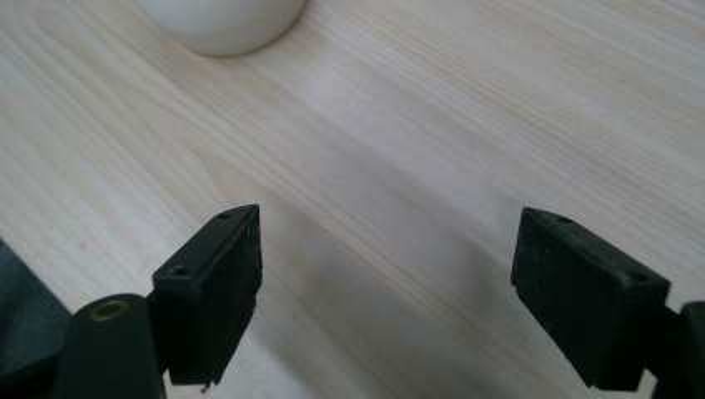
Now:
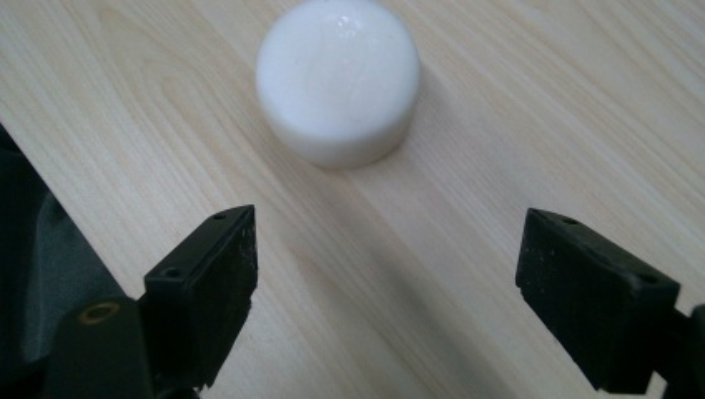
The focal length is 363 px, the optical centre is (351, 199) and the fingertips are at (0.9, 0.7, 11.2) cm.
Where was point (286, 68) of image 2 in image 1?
out of view
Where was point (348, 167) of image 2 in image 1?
[246, 51]
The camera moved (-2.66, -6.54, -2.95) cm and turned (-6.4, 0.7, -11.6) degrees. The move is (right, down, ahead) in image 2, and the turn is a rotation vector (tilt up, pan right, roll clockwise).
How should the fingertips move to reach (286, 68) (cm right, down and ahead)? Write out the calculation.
Match in image 1: out of view, so can't triangulate
Estimated depth ≈ 13.6 cm
Right of the camera = (x − centre x) × depth ÷ focal length = (286 − 351) × 13.6 ÷ 363 = -2.4 cm
Down from the camera = (y − centre y) × depth ÷ focal length = (68 − 199) × 13.6 ÷ 363 = -4.9 cm
Offset = (right, down, depth) − fingertips = (-2.4, -4.9, 13.6) − (0.9, 0.7, 11.2) = (-3.3, -5.6, 2.4) cm
Would closing now pinch that exact spot? no
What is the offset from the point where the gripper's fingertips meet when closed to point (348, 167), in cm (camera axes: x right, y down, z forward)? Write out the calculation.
Match in image 1: (246, 51)
Lens distortion: small
With the camera's turn undone = (246, 51) rotated by (6.4, -0.7, 11.6) degrees = (273, -19)
Disparity in y = -19 − 167 = -186 px
Pixels from centre = -19 − 199 = -218 px
Depth = (focal length × move down − pixels from centre × move ahead) ÷ disparity = (363 × (-6.54) − (-218) × (-2.95)) ÷ (-186) = (-2374.02 − 643.1) ÷ (-186) = -3017.12 ÷ (-186) = 16.2 cm
Right of the camera = (x − centre x) × depth ÷ focal length = (348 − 351) × 16.2 ÷ 363 = -0.1 cm
Down from the camera = (y − centre y) × depth ÷ focal length = (167 − 199) × 16.2 ÷ 363 = -1.4 cm
Offset = (right, down, depth) − fingertips = (-0.1, -1.4, 16.2) − (0.9, 0.7, 11.2) = (-1.0, -2.1, 5.0) cm
Would closing now pinch that exact spot? no
